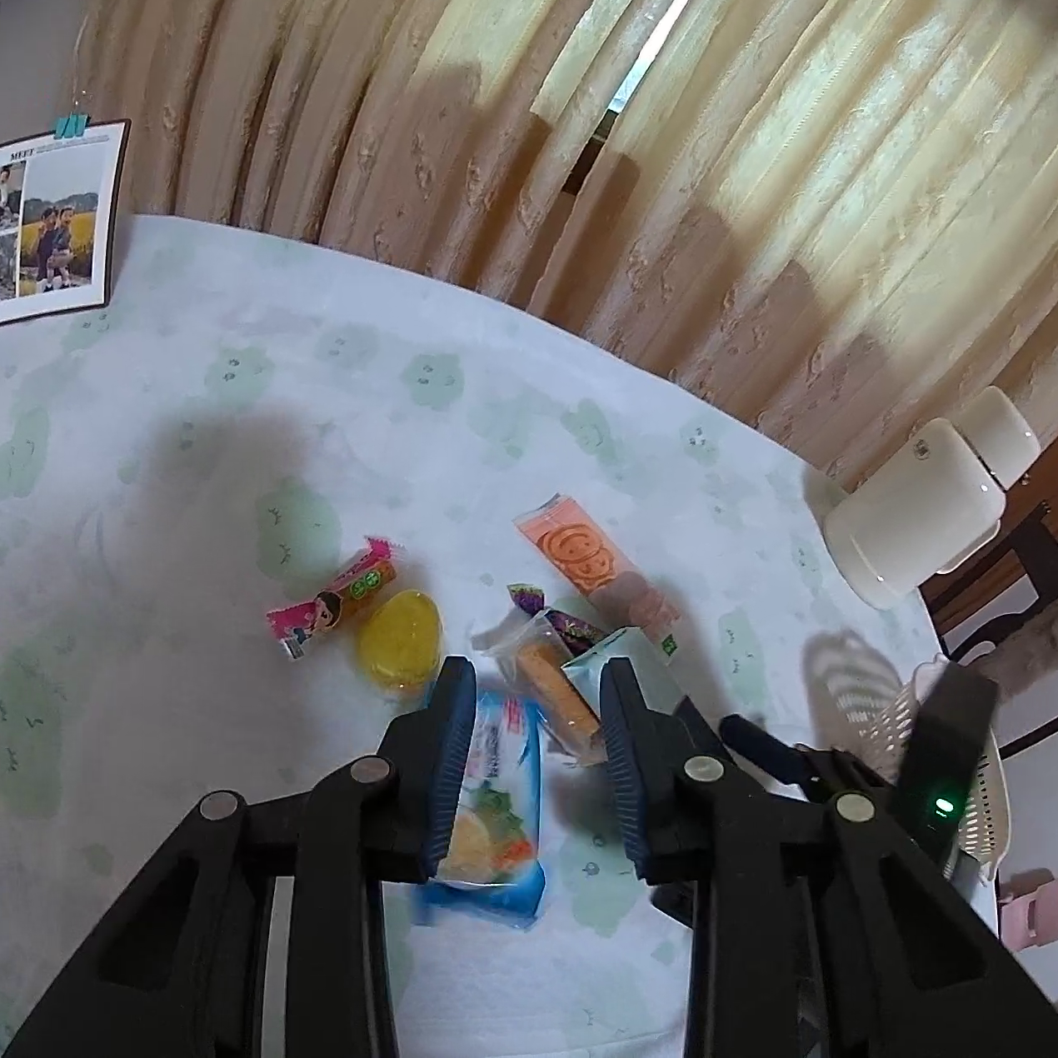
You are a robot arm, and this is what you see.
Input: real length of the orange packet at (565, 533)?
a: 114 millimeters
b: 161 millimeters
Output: a
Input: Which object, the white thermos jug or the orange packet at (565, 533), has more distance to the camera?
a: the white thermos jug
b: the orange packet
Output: a
